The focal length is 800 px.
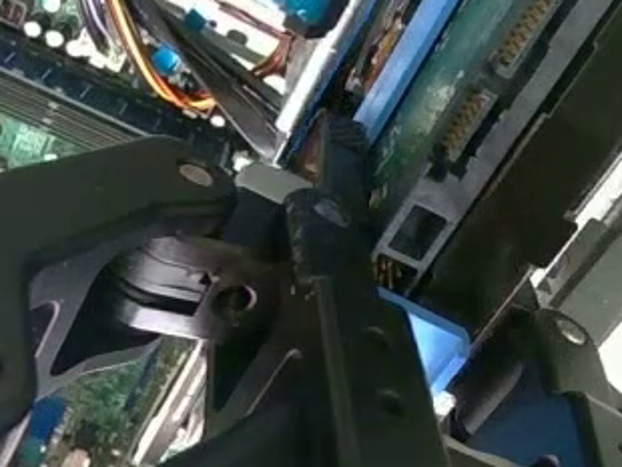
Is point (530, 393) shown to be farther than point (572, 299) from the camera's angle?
No

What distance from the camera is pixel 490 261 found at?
0.403 ft

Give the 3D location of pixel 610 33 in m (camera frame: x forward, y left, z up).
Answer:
(0.106, -0.041, 0.027)

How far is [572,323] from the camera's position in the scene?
127mm

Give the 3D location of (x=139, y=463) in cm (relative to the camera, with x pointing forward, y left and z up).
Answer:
(36.2, 7.7, -10.5)

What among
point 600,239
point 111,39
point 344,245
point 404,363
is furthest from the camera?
point 111,39

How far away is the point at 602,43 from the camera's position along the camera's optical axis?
10.7cm

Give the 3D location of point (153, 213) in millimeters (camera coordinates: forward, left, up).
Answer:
(99, 19, 2)

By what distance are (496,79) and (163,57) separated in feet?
0.691

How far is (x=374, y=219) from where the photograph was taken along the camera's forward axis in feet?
0.419

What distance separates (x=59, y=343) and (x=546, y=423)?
6.2cm

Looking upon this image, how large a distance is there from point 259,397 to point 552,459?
37 millimetres

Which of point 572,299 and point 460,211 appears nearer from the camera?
point 460,211

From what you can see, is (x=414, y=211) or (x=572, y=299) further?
(x=572, y=299)

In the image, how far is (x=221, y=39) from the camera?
296mm

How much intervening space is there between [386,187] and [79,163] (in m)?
0.051

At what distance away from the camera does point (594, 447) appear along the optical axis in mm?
89

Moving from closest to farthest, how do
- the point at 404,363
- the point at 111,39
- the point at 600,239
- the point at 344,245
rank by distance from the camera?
the point at 404,363 → the point at 344,245 → the point at 600,239 → the point at 111,39

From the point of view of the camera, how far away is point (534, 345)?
116mm

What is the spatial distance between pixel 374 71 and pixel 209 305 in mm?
79

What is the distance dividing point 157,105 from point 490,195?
245mm

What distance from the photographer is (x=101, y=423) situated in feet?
1.460

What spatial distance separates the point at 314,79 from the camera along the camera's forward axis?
0.665 feet
